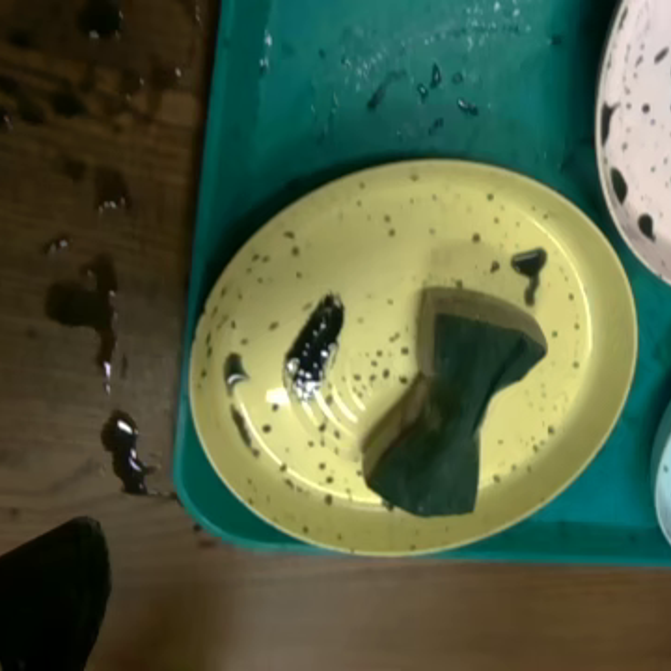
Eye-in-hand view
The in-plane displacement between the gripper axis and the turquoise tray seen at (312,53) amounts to 1.2 inches left and 2.7 inches up.
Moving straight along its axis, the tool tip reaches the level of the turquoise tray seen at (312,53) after 6.1 inches.
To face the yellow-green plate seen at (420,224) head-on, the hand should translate 0.3 inches right and 0.3 inches up.
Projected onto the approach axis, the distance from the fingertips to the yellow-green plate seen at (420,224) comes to 6.4 inches.
